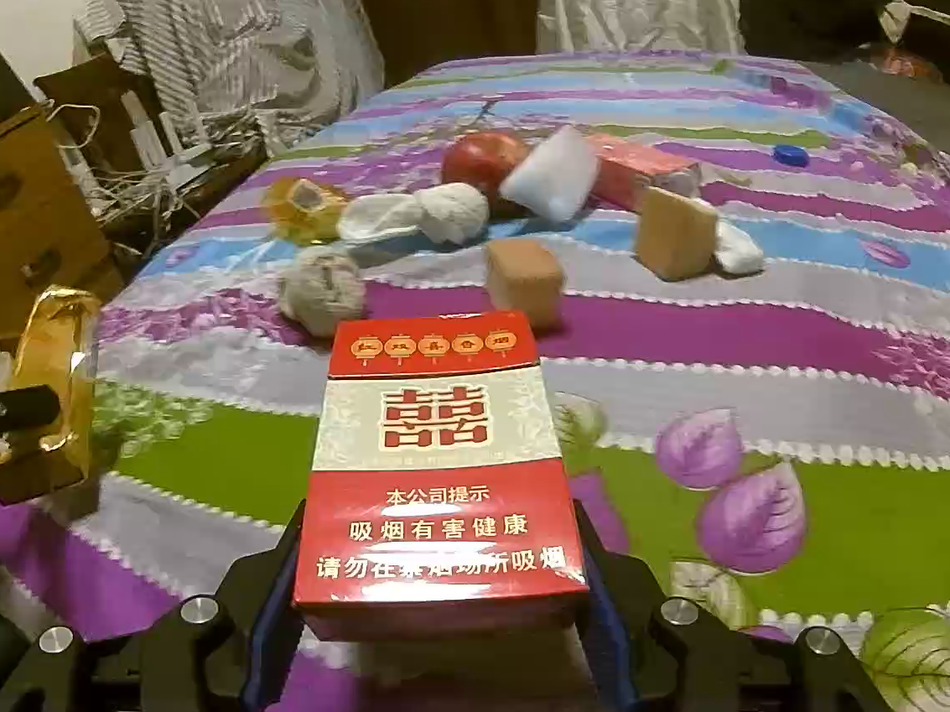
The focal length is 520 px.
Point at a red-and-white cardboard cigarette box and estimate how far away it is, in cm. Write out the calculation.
Location: (439, 470)
Edges: (308, 483), (564, 466)
Size in the image = √((564 − 308)² + (483 − 466)²) = 257 px
Real size ≈ 5.3 cm
Depth = focal length × real size / size in the image = 520 × 5.3 / 257 = 10.7 cm
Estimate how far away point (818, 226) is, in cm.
27.9
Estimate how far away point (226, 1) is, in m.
1.117
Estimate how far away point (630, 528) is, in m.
0.147
